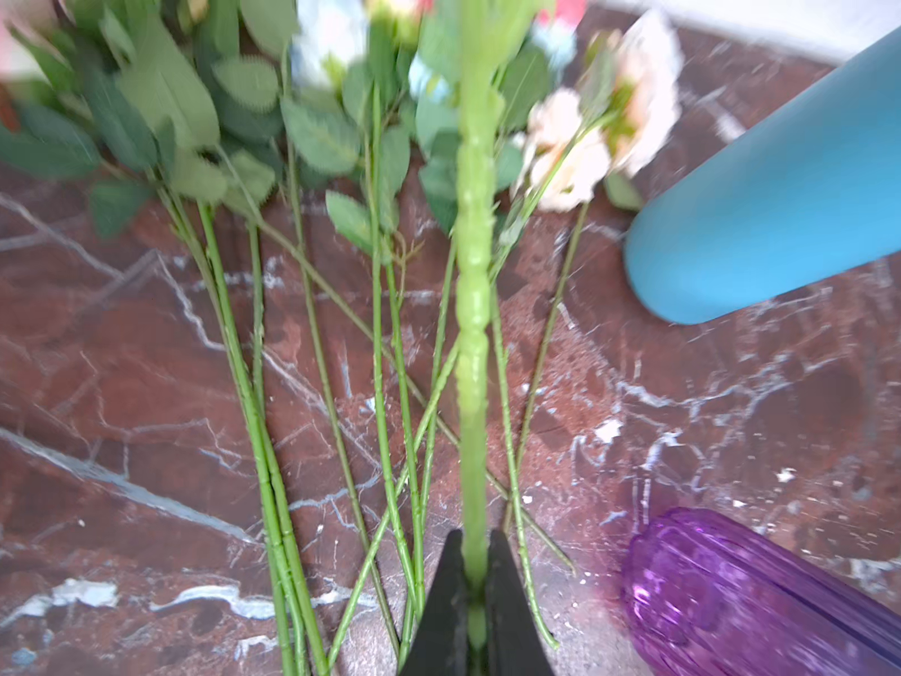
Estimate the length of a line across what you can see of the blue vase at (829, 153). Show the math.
Real span ≈ 8.4 cm
Opposite edges: (805, 90), (870, 260)
Span in pixels = sqrt((870 - 805)^2 + (260 - 90)^2) = 182 px
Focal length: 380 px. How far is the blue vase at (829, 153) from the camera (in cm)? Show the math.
Distance = focal length * real span / span in pixels = 380 * 8.4 / 182 = 17.5 cm
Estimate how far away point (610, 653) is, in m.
0.262
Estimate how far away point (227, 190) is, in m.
0.239
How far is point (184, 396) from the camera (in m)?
0.241
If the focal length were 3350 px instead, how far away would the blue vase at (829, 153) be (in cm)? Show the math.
Distance = focal length * real span / span in pixels = 3350 * 8.4 / 182 = 154.6 cm
